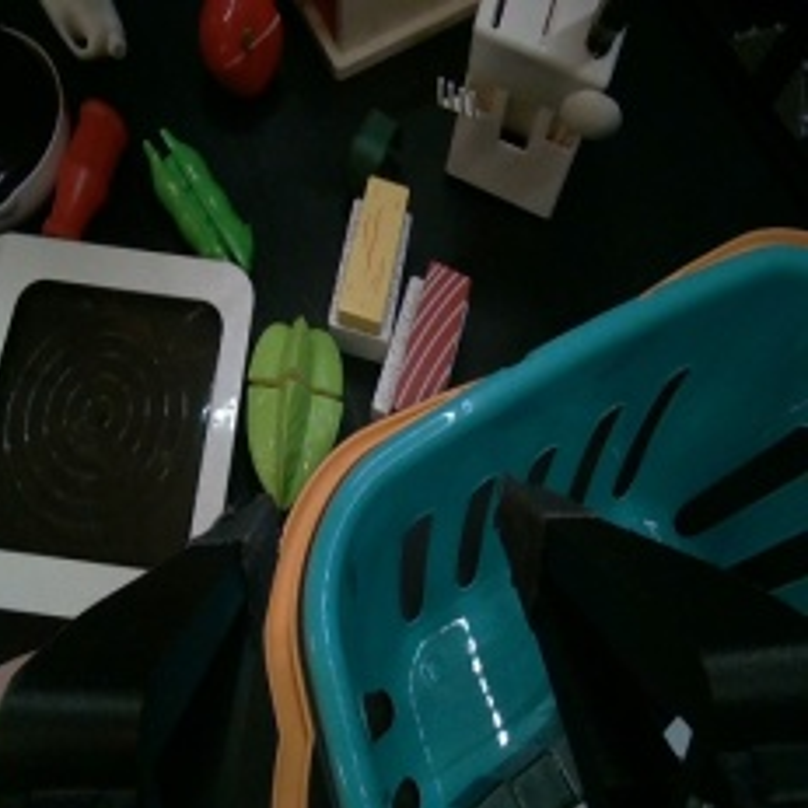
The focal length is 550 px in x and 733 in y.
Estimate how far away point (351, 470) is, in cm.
19.5
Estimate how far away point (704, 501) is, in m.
0.282
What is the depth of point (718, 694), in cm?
7.0
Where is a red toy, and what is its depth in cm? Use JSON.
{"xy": [239, 43], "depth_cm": 36.1}
